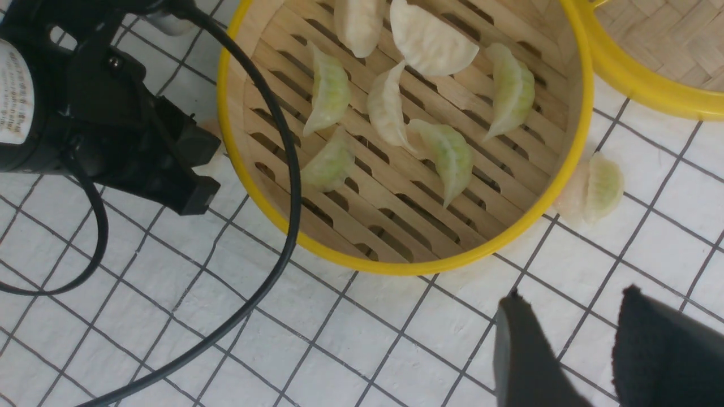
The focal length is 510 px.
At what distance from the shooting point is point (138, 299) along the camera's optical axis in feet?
1.221

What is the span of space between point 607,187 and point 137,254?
0.329 m

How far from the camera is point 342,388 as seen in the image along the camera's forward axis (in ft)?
1.148

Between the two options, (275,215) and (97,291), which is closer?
(275,215)

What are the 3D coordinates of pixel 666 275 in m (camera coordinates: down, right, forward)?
(0.041, 0.191, 0.335)

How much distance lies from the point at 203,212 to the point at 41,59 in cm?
10.9

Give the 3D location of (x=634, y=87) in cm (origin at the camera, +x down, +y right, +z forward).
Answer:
(-8.1, 17.0, 33.4)

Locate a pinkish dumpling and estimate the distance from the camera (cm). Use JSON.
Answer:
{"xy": [573, 193], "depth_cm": 33.5}

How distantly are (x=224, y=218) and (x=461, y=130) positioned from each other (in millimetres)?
178

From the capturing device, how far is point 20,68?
8.18 inches

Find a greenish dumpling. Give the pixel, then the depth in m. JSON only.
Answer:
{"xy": [603, 187], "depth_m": 0.332}

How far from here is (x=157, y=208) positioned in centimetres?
37.7

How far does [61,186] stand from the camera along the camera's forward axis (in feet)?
1.271

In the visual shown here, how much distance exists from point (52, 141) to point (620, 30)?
329 millimetres

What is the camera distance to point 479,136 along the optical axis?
335mm

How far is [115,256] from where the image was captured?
0.377 metres

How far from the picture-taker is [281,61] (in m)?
0.349
